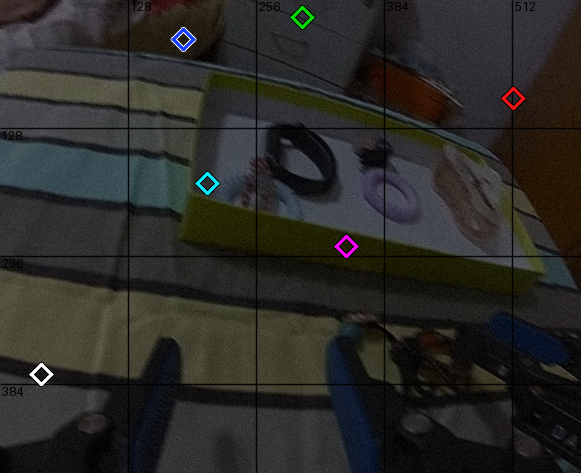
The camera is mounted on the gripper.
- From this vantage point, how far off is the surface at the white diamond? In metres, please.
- 0.136 meters or so.
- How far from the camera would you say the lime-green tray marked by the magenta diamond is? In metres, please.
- The camera is 0.222 meters from the lime-green tray marked by the magenta diamond.
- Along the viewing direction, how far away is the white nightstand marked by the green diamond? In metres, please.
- Roughly 0.917 meters.
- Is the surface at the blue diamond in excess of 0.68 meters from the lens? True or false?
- True.
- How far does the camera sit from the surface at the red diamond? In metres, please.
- About 1.294 meters from the camera.
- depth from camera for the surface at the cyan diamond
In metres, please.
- It's about 0.244 meters away.
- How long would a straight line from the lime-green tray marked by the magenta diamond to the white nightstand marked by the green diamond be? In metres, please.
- Around 0.904 meters, point to point.
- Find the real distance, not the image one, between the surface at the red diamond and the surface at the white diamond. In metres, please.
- Roughly 1.637 meters in a straight line.
